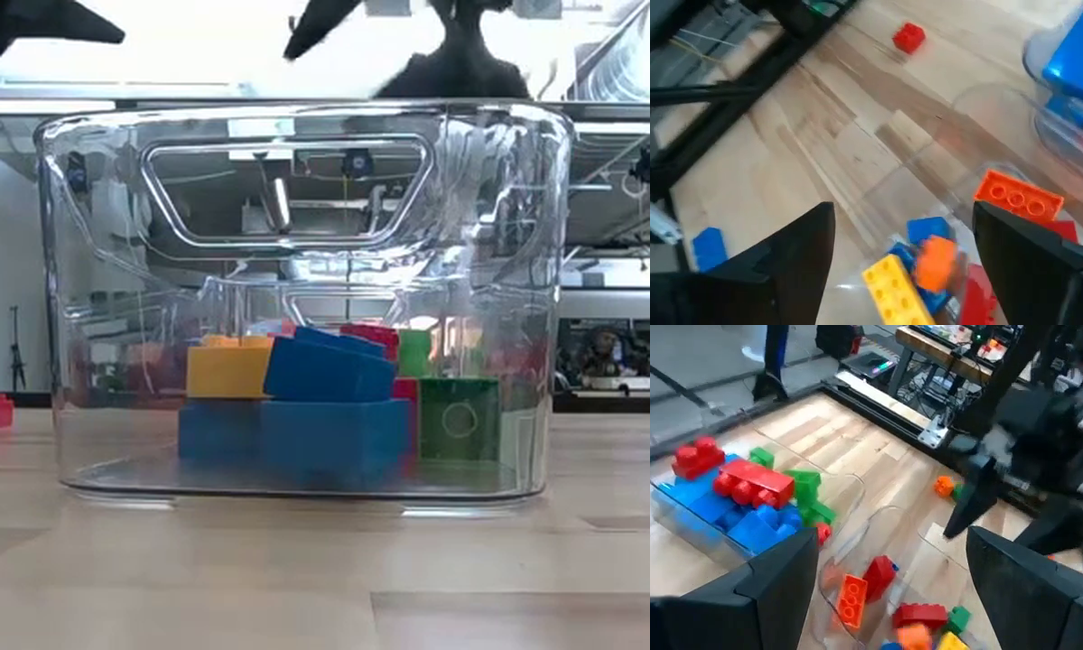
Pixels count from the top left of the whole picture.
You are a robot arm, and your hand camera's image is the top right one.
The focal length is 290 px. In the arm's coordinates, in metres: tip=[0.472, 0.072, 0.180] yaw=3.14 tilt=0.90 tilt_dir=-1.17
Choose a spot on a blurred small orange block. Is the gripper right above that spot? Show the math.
Blurred small orange block: at (932, 255)
Where the gripper would land: (983, 266)
Gap right in the image ≈ -0.032 m
Gap up in the image ≈ 0.005 m
Image right, in the arm's axes = (cos(yaw), sin(yaw)) = (cos(3.14), sin(3.14)) = (-1.000, 0.002)
Image up, in the arm's axes = (-sin(yaw), cos(yaw)) = (-0.002, -1.000)
Move = gap right * image right + gap up * image up = -0.032 * (-1.000, 0.002) + 0.005 * (-0.002, -1.000) = (0.032, -0.005) m
New position = tip + move = (0.472, 0.072) + (0.032, -0.005) = (0.504, 0.067) m
Distance to move = sqrt(0.032^2 + (-0.005)^2) = 0.032 m
Lined up (within 0.02 m)? 0.032 >= 0.02, so no
